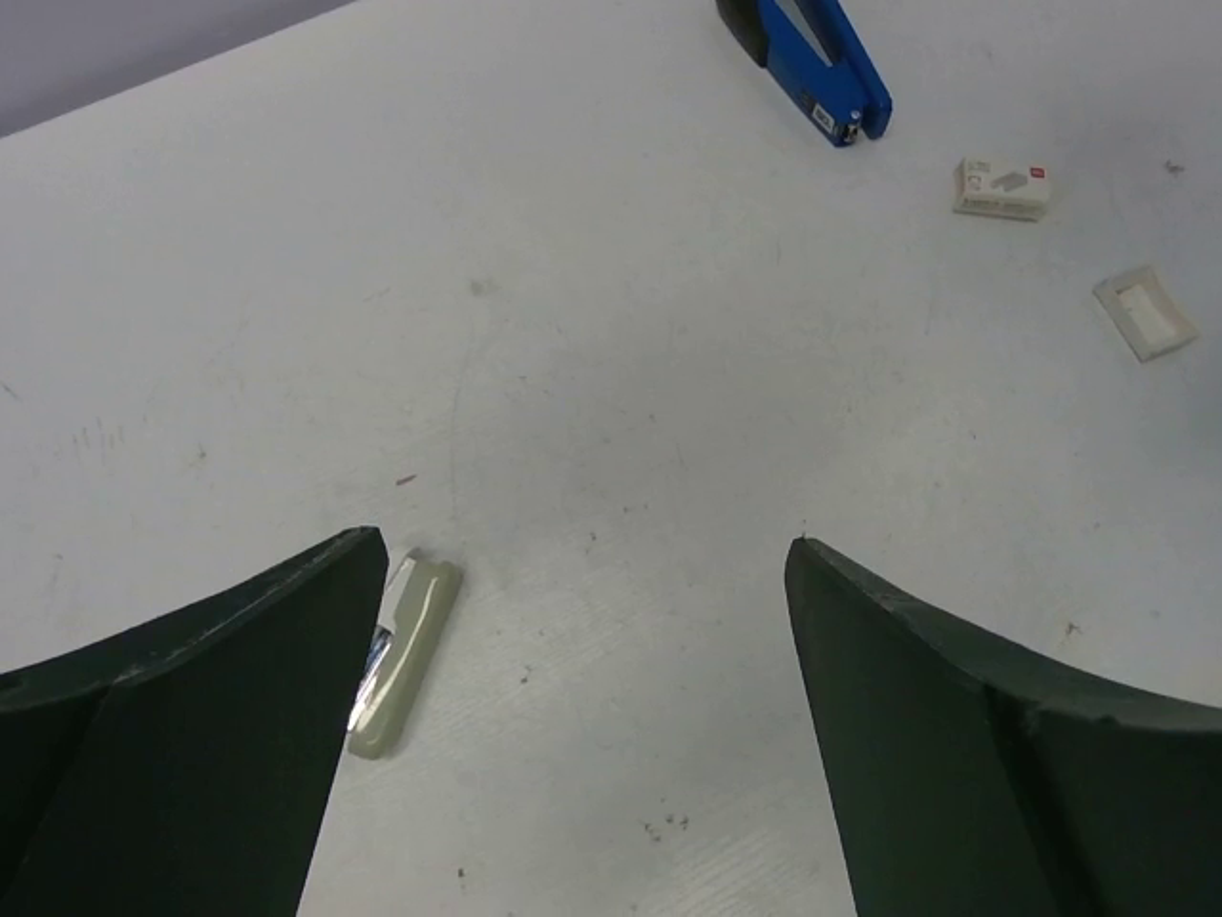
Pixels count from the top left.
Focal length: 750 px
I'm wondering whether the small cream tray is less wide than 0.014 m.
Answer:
No
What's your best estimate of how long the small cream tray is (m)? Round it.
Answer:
Approximately 0.05 m
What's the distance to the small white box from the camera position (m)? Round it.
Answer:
Approximately 0.46 m
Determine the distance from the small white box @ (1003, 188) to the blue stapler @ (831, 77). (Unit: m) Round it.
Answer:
Approximately 0.13 m
